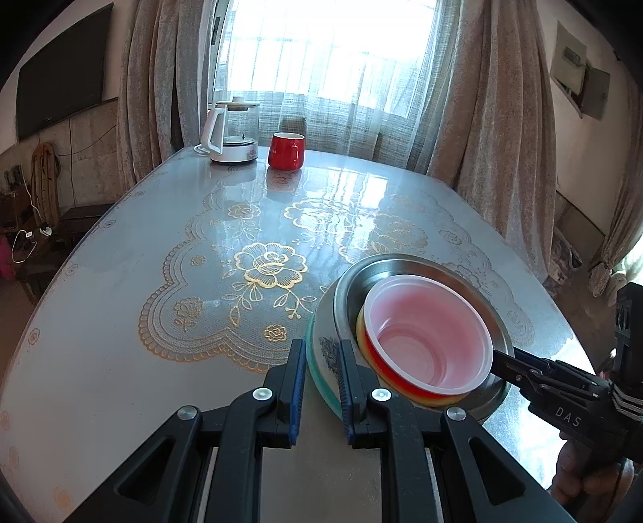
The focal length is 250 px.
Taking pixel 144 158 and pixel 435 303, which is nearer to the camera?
pixel 435 303

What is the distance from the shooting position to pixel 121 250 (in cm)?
26.3

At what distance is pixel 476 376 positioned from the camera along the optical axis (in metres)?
0.14

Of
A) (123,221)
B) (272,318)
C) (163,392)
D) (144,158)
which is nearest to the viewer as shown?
(163,392)

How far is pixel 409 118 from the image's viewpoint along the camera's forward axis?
895mm

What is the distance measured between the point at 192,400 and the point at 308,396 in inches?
3.78

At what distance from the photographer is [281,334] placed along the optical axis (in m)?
0.23

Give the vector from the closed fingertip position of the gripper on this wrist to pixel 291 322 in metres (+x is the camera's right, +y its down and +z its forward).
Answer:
(-0.027, 0.006, 0.108)

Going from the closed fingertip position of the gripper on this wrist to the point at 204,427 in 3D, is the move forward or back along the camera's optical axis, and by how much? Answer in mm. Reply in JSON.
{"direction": "back", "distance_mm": 68}

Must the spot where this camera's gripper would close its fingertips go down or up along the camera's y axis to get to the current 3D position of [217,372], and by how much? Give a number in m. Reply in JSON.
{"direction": "down", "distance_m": 0.042}

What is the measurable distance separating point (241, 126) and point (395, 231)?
0.48m

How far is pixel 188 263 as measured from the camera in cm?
27.1

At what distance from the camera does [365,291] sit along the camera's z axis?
7.84 inches

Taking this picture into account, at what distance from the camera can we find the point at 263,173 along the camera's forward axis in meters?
0.52

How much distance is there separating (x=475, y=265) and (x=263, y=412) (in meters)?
0.46

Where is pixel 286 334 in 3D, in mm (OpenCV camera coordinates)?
(-31, 51, 228)

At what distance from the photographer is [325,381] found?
0.444ft

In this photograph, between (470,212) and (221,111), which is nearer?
(221,111)

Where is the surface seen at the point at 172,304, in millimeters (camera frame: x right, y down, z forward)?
(-154, 25, 223)

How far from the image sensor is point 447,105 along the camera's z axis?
0.73 metres

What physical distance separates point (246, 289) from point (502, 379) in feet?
0.87

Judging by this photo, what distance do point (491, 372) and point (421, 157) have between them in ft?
3.66

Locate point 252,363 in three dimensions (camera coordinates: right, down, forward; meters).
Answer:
(-0.058, 0.072, 0.198)

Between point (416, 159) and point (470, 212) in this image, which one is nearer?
point (470, 212)

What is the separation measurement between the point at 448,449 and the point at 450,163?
3.756ft

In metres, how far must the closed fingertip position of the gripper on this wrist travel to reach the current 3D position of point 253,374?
0.09

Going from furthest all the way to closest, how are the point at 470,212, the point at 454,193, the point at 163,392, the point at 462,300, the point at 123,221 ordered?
the point at 454,193, the point at 470,212, the point at 123,221, the point at 462,300, the point at 163,392
